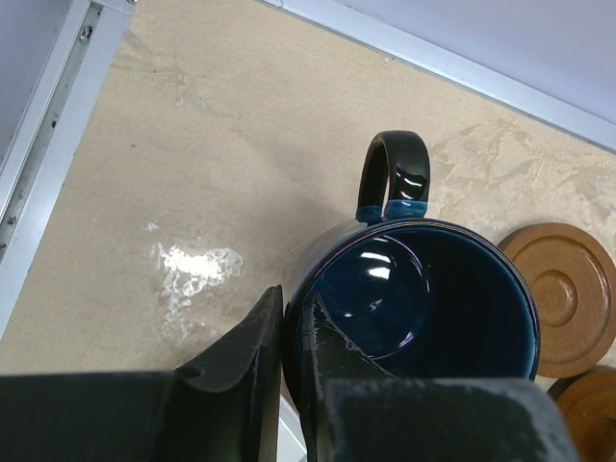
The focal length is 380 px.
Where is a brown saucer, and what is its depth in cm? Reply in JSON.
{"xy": [568, 269], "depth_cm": 26.9}
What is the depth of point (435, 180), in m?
0.265
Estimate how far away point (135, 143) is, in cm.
23.1
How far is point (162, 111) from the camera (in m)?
0.235
